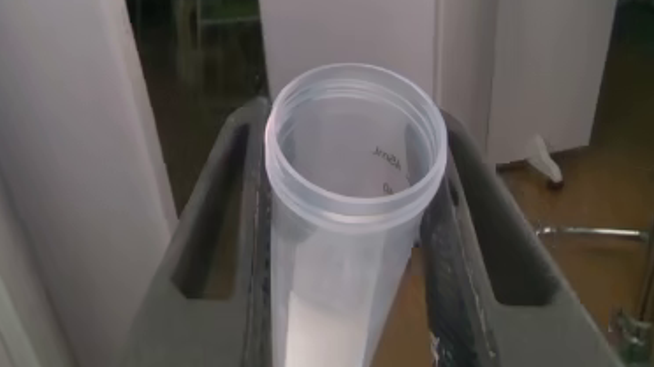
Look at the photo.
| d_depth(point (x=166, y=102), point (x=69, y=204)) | 1.51 m. |
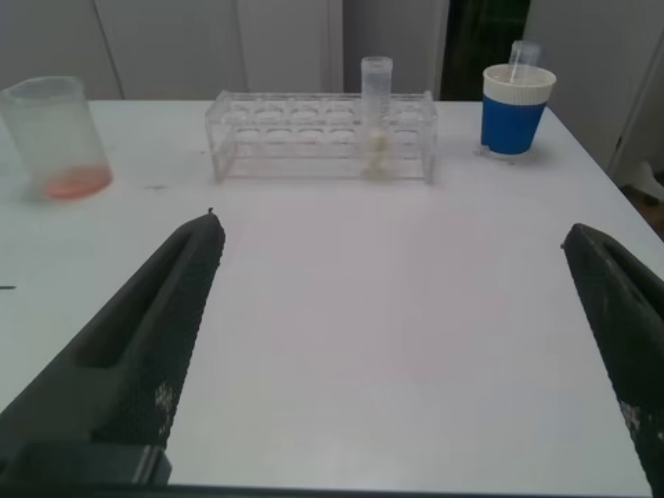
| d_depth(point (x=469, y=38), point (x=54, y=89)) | 2.01 m. |
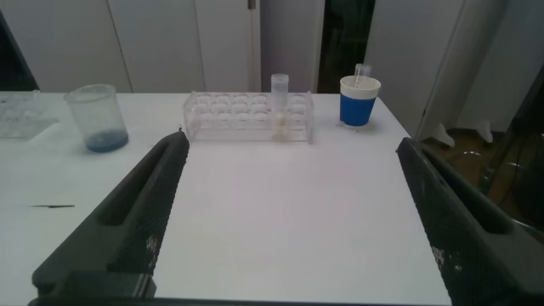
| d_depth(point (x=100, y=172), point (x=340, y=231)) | 0.10 m. |
